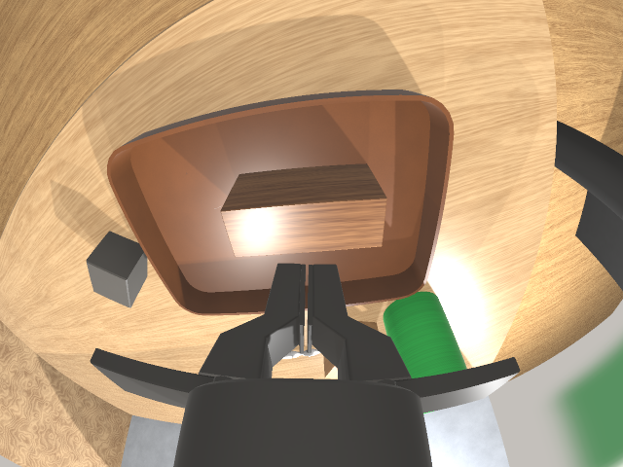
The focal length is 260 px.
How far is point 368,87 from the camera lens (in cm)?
13.7

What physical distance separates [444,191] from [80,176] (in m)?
0.285

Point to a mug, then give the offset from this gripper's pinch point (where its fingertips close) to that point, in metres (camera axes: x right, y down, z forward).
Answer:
(422,336), offset (0.104, 0.074, 0.107)

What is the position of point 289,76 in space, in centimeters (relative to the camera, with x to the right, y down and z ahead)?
(-1.3, -9.2, 13.3)

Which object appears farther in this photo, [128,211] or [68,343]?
[68,343]

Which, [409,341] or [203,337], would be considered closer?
[409,341]

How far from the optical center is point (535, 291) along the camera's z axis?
1.353 metres

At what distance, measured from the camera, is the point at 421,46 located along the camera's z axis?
0.392 ft

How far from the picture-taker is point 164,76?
12.5cm

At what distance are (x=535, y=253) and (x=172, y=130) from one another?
14.57 inches

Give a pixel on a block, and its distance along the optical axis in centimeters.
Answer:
[305, 210], 12.9 centimeters

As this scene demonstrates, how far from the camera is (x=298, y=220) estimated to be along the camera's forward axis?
132 mm

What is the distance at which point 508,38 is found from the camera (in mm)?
106

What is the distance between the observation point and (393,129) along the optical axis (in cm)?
15.1

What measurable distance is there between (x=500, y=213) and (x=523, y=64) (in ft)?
0.436

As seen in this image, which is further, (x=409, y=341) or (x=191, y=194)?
(x=409, y=341)

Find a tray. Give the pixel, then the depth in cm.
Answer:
[209,160], 15.9 cm

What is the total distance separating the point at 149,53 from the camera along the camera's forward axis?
0.113 m

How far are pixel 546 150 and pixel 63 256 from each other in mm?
521

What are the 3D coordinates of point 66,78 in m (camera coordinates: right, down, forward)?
(-0.914, -0.579, 0.527)
